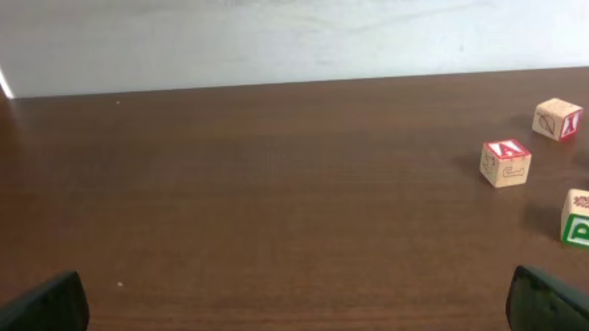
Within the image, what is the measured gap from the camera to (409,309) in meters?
0.29

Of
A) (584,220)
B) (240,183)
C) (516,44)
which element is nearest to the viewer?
(584,220)

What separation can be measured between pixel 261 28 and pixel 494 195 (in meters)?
0.38

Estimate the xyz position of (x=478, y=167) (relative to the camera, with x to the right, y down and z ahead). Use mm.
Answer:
(178, 2, 413)

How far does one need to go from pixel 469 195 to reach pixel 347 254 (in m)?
0.13

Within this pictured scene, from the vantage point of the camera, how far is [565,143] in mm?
429

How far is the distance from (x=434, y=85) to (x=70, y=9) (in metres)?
0.52

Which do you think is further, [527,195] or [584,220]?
[527,195]

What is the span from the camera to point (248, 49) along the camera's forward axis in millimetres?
612

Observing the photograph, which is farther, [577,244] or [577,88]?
[577,88]

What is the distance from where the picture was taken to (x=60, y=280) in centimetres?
8.8

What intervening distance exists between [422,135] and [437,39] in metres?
0.18

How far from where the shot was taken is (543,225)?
340 mm

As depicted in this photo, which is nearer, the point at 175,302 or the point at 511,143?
the point at 175,302

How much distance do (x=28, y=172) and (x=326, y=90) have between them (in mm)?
379

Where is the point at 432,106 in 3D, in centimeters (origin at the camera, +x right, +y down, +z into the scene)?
(17.0, -7.3, 52.6)

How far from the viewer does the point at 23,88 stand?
683 mm

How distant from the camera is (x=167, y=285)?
0.33m

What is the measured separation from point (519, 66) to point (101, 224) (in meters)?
0.56

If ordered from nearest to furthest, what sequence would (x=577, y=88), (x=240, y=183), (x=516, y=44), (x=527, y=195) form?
(x=527, y=195), (x=240, y=183), (x=577, y=88), (x=516, y=44)

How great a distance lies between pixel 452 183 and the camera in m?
0.40

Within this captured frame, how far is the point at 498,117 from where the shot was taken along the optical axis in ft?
1.60

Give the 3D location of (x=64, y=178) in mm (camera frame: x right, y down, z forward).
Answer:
(-253, 13, 474)
